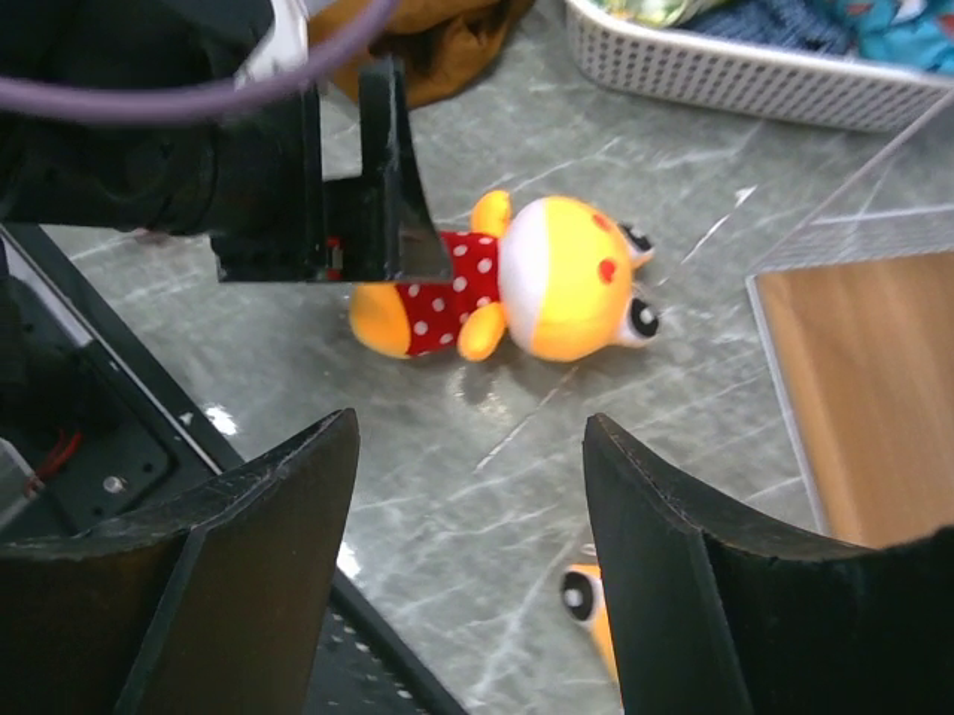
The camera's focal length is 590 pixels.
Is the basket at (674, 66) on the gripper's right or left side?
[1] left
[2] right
[2] right
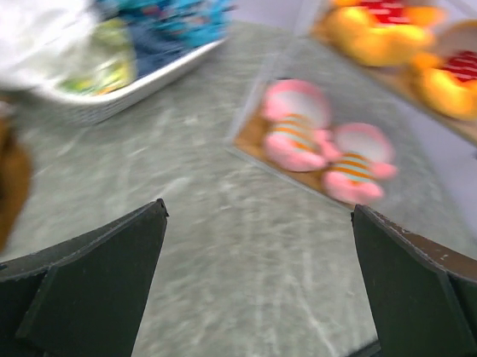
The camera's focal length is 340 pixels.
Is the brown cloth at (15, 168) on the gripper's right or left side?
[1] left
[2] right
[1] left
